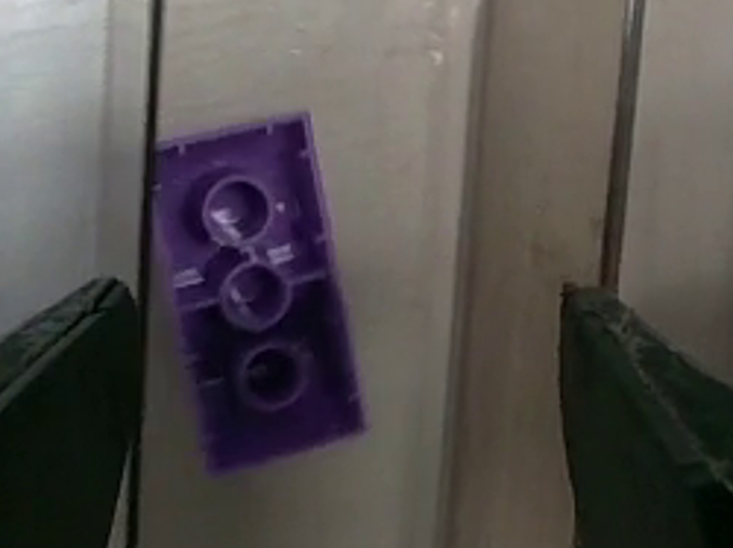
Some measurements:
Suppose the image is mirrored across its horizontal midline. Is the purple lego near (241, 215) then left or right of centre? Answer: left
What sign is the purple lego near (241, 215)'s horizontal offset from centre if rightward counts as positive, positive or negative? Answer: negative
